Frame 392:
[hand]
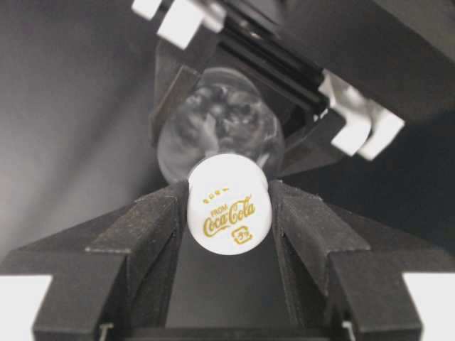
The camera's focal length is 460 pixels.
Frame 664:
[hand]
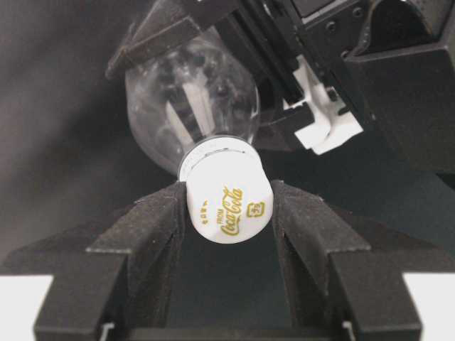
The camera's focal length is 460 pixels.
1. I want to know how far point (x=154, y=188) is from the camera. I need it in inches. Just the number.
14.9
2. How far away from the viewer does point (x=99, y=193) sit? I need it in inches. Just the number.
14.5
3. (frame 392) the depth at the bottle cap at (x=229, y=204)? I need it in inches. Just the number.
6.6
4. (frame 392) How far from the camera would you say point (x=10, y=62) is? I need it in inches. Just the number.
12.9
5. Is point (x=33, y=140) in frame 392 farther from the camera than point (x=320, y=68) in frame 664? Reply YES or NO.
YES
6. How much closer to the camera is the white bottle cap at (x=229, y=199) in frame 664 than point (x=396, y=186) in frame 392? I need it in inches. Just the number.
8.3
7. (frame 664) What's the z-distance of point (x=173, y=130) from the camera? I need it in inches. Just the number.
8.7
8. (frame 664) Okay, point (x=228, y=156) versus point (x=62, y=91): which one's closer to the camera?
point (x=228, y=156)
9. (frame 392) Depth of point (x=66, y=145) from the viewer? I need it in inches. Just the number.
13.7
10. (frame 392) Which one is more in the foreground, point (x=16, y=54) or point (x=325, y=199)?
point (x=16, y=54)
